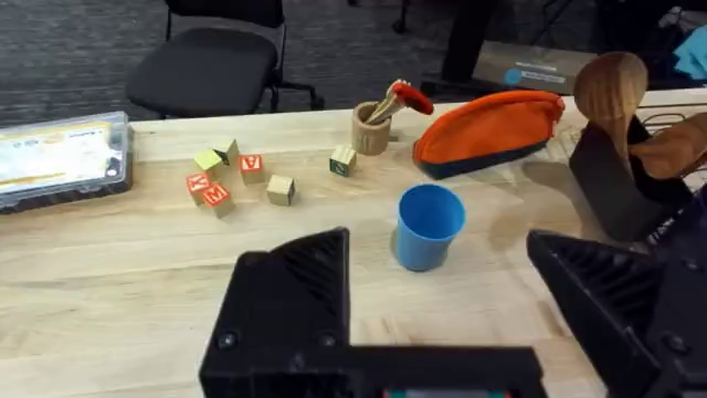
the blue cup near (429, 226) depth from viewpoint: 51.9cm
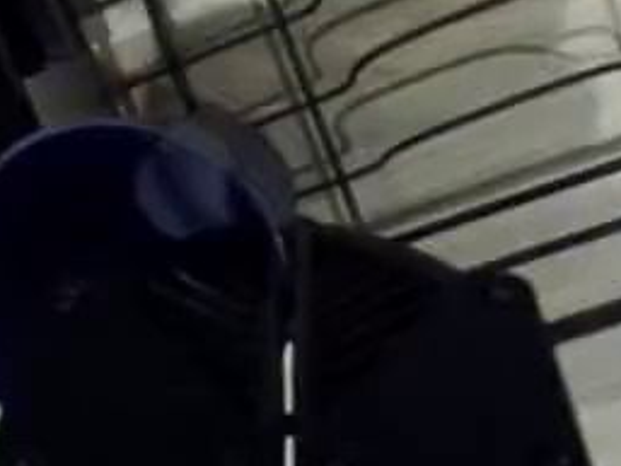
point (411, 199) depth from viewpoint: 30.7cm
